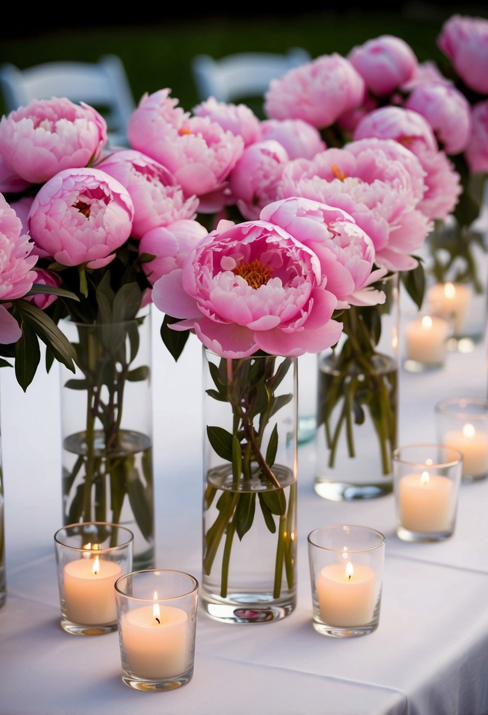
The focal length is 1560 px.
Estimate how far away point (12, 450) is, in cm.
177.1
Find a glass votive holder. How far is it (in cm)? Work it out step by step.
Position in the image: (156, 628)
Edges: (156, 570), (156, 689)
Apparent span = 689 − 570 = 119 px
Actual span ≈ 9.7 cm
Distance from the camera = focal length × actual span / apparent span = 1560 × 9.7 / 119 = 127.2 cm
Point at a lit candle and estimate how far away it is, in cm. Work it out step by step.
Position in the image: (155, 641)
Edges: (155, 593), (162, 678)
Apparent span = √((162 − 155)² + (678 − 593)²) = 85 px
Actual span ≈ 6.9 cm
Distance from the camera = focal length × actual span / apparent span = 1560 × 6.9 / 85 = 126.6 cm
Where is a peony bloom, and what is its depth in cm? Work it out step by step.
Position in the image: (251, 294)
Edges: (159, 278), (332, 311)
Apparent span = √((332 − 159)² + (311 − 278)²) = 176 px
Actual span ≈ 14.6 cm
Distance from the camera = focal length × actual span / apparent span = 1560 × 14.6 / 176 = 129.4 cm
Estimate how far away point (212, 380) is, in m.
1.368
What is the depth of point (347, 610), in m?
1.352
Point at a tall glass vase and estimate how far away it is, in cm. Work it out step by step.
Position in the image: (249, 487)
Edges: (249, 357), (249, 621)
Apparent span = 621 − 357 = 264 px
Actual span ≈ 23.3 cm
Distance from the camera = focal length × actual span / apparent span = 1560 × 23.3 / 264 = 137.7 cm
